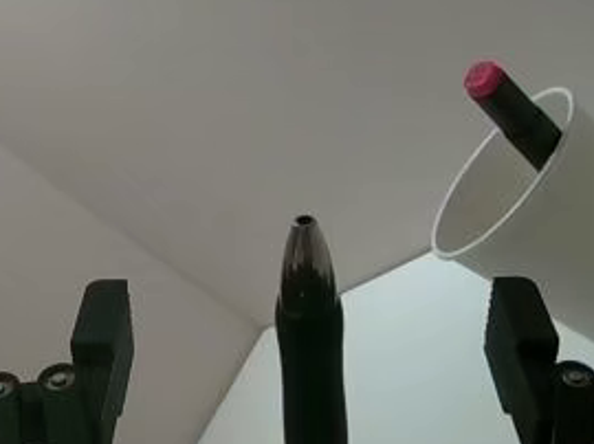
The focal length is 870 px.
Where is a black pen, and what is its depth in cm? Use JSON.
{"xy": [306, 308], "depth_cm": 14.5}
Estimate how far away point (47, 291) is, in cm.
104.8
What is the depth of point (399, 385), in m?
0.613
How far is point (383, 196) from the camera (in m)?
0.724
